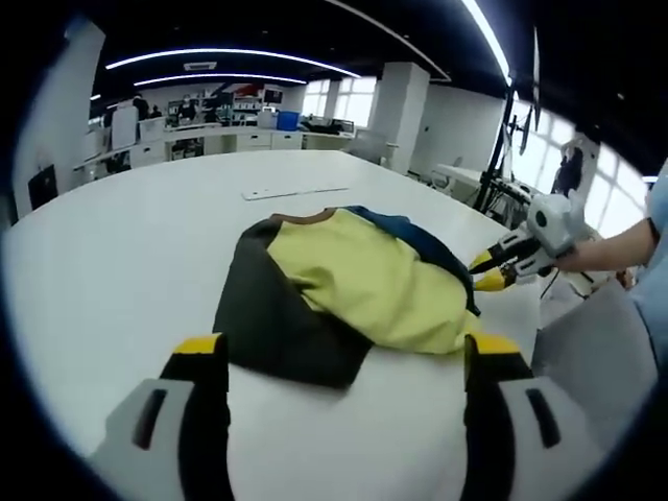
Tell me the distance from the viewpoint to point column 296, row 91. Relative to the camera, point column 296, row 91 sits at a depth of 621.8 cm.
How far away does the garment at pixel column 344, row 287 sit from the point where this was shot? As far as I can tell, the garment at pixel column 344, row 287 is 21.8 cm from the camera.
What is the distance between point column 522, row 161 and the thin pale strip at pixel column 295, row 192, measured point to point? Taking depth into account, point column 522, row 161 and the thin pale strip at pixel column 295, row 192 are 473.9 cm apart.
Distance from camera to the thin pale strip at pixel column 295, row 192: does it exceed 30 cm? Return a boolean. true
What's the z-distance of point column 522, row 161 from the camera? Relative to the camera, point column 522, row 161 sits at a depth of 306.5 cm.
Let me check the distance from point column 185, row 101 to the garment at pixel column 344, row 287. Straight-line distance, point column 185, row 101 to the garment at pixel column 344, row 287: 581.9 cm.
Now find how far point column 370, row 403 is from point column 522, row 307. The estimated distance from point column 370, row 403 to point column 522, row 307 is 31.9 cm.
